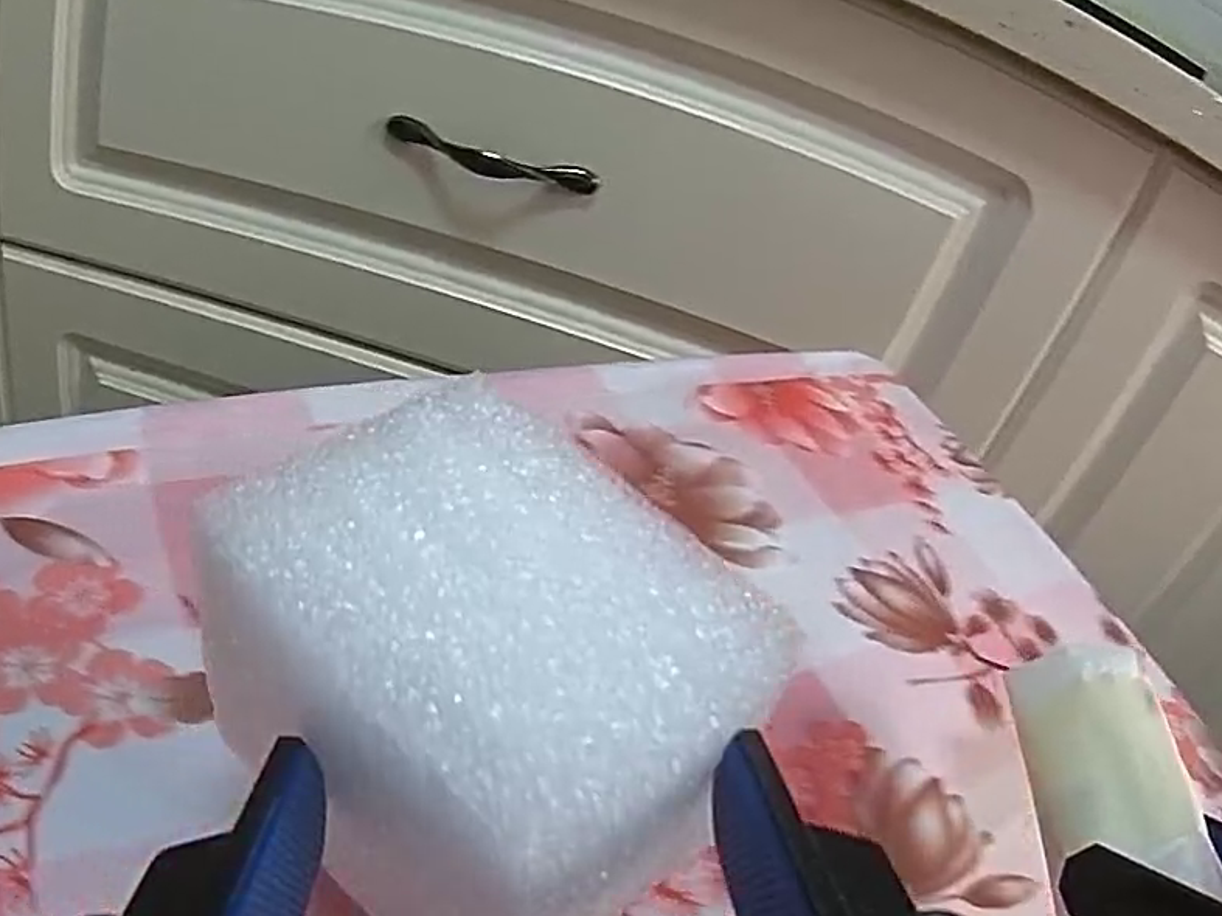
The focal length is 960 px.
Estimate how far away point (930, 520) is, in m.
0.355
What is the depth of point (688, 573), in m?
0.117
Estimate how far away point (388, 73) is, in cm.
51.4
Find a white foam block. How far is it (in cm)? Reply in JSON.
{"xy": [511, 663], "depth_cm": 10.4}
